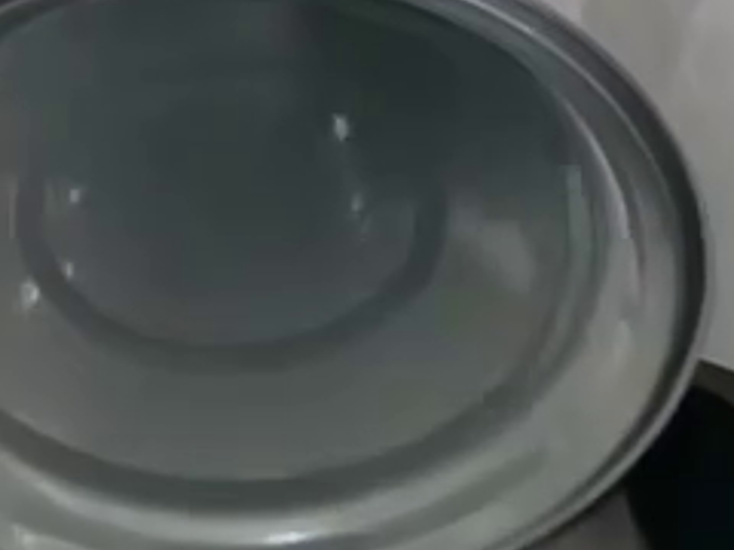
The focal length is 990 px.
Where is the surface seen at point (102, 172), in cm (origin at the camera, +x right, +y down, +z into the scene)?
(-2.6, -1.0, 9.5)

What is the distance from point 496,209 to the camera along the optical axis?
96 millimetres

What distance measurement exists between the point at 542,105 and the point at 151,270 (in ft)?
0.133

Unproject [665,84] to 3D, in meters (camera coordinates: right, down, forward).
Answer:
(0.044, -0.030, 0.162)

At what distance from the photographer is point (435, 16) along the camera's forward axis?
103 mm

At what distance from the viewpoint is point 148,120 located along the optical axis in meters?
0.098

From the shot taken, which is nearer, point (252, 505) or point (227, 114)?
point (252, 505)

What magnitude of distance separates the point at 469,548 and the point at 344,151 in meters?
0.039

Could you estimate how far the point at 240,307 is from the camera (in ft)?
0.297

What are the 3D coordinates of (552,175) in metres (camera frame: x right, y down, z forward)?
(0.016, -0.009, 0.097)

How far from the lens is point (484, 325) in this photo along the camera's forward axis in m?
0.091

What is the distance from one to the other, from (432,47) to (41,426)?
5.4 centimetres

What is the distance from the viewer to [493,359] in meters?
0.089

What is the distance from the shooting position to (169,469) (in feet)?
0.261

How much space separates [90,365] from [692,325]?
0.051 m

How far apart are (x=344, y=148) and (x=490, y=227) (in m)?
0.016

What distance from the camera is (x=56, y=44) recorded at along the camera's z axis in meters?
0.098

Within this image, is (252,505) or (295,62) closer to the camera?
(252,505)

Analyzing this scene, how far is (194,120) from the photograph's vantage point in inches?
3.90
